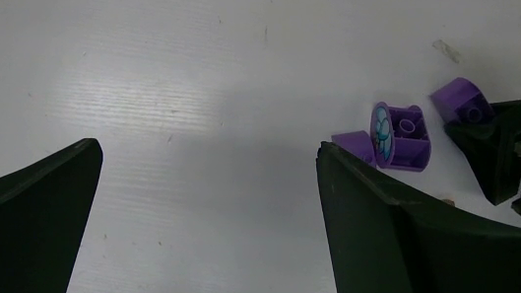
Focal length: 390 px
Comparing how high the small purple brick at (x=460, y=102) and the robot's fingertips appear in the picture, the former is higher.
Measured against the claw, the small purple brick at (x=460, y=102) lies right.
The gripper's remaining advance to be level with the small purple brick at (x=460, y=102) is 14 cm.
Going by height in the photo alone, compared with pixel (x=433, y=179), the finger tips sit higher.
